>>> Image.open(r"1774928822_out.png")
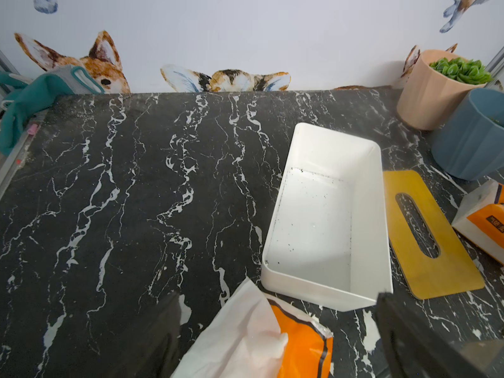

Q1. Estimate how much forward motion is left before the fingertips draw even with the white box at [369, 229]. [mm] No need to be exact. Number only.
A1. 157

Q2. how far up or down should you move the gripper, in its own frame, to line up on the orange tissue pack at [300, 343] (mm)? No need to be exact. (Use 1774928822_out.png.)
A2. 121 down

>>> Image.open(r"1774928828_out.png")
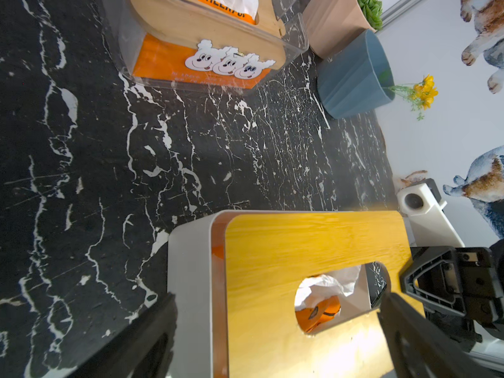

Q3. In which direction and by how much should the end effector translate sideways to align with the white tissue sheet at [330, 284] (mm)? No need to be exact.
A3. 42 right

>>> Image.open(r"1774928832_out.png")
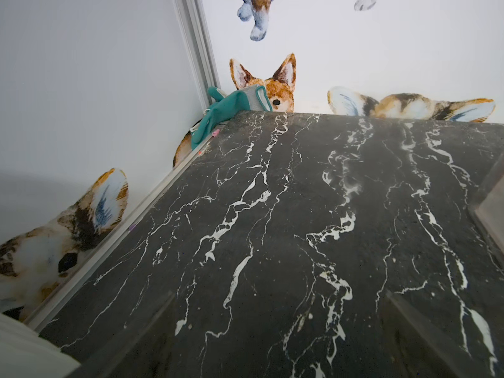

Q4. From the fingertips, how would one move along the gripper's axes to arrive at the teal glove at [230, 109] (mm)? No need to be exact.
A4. 107 left; 20 up; 394 forward

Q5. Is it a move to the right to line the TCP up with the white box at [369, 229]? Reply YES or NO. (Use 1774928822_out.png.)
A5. YES

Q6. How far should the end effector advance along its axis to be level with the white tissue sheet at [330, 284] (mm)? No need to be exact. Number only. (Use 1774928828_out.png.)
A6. 64

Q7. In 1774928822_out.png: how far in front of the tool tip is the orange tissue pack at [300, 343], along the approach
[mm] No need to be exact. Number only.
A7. 49

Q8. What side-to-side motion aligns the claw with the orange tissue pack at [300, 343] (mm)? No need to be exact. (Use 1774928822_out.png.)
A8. 17 right

